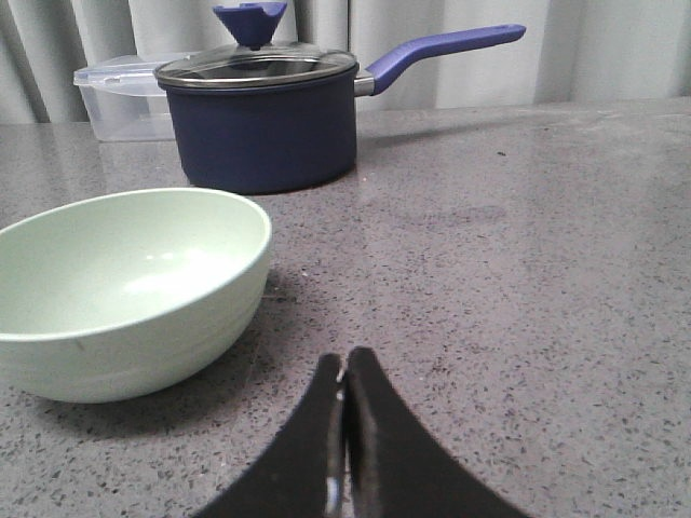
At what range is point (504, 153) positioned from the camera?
1.597ft

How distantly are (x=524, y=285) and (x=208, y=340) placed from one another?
171 mm

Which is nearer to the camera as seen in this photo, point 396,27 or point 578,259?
point 578,259

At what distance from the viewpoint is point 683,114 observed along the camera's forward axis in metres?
0.570

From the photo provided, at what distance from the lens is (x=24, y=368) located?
7.26 inches

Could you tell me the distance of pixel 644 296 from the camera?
27.3cm

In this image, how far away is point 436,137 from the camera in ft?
1.806

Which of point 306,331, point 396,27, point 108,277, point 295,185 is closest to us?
point 306,331

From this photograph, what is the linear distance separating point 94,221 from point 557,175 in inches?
13.46

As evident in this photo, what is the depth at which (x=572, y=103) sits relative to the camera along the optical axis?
2.120 feet

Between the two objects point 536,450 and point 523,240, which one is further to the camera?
point 523,240

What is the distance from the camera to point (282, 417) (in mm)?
213

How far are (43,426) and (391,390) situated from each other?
0.605 feet

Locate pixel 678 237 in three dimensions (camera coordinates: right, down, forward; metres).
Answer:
(0.204, -0.005, 0.325)

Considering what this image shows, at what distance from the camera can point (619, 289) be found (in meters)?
0.279

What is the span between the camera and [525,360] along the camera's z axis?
0.233 meters

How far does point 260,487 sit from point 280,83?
360 millimetres

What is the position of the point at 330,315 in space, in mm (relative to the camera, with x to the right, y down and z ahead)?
(-6, 35, 272)

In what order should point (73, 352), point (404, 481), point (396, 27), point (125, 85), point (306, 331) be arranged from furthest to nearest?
point (396, 27) → point (125, 85) → point (306, 331) → point (73, 352) → point (404, 481)

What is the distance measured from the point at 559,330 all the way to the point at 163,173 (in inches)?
14.83

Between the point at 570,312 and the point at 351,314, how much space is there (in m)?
0.108

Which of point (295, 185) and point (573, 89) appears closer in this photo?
point (295, 185)

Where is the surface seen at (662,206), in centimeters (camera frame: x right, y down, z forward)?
(21.9, -2.7, 36.8)
